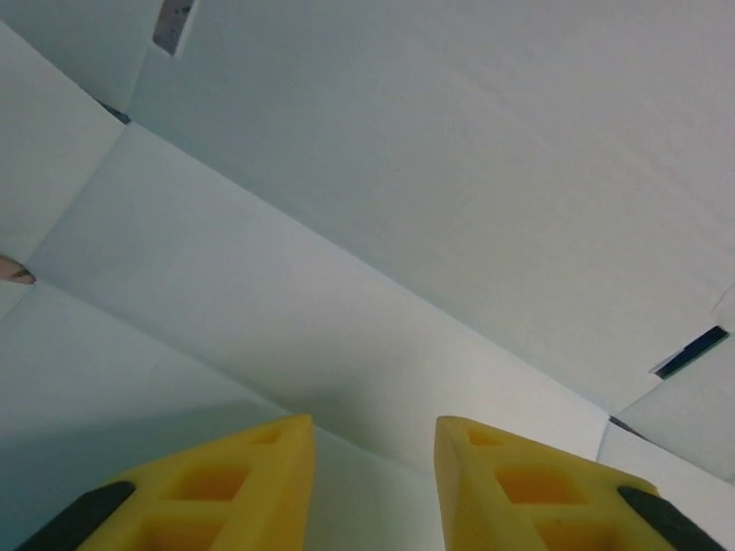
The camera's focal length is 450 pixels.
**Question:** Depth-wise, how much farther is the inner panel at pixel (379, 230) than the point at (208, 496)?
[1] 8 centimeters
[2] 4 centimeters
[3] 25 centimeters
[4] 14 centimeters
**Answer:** 2

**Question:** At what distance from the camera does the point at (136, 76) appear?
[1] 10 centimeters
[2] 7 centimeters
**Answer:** 1

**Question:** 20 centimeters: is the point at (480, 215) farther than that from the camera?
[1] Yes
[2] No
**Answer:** 2

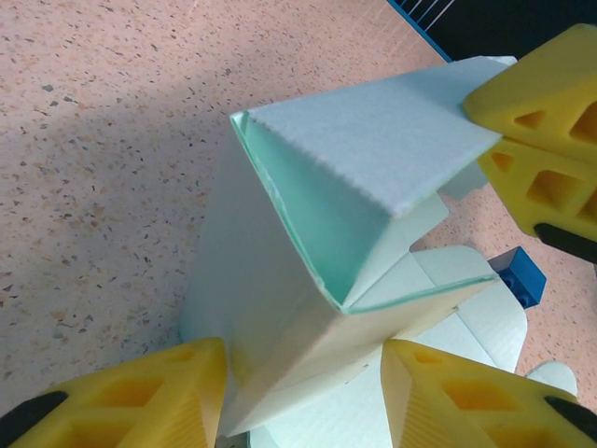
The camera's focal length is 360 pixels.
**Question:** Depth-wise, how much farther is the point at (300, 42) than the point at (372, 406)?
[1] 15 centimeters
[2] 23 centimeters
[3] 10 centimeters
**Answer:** 1

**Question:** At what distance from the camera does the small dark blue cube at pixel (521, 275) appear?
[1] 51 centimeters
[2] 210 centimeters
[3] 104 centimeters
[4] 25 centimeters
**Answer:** 4

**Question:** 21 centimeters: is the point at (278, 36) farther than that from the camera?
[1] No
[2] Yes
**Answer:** 2

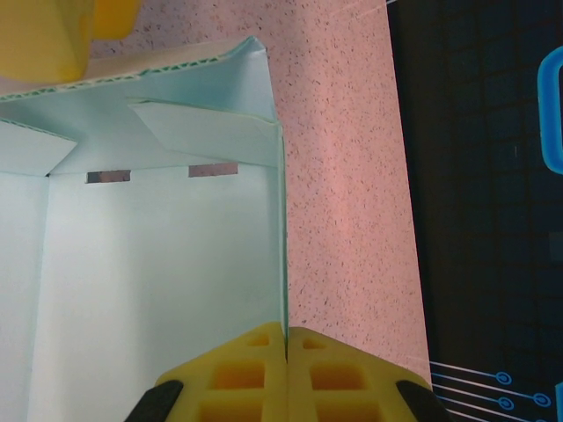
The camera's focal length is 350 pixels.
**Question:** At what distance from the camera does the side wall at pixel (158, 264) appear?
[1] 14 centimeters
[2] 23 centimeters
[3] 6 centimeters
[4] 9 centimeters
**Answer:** 1

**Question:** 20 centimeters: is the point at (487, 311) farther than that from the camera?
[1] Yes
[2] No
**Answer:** 1

